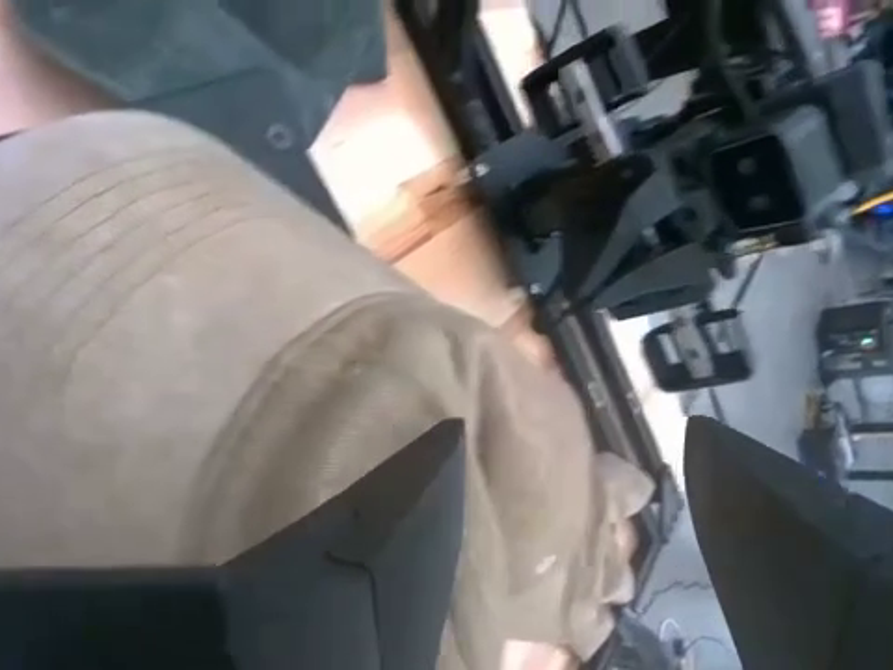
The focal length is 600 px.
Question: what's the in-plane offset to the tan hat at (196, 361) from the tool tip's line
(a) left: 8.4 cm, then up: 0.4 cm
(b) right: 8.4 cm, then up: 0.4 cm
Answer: a

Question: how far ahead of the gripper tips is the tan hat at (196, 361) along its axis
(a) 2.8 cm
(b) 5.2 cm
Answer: a

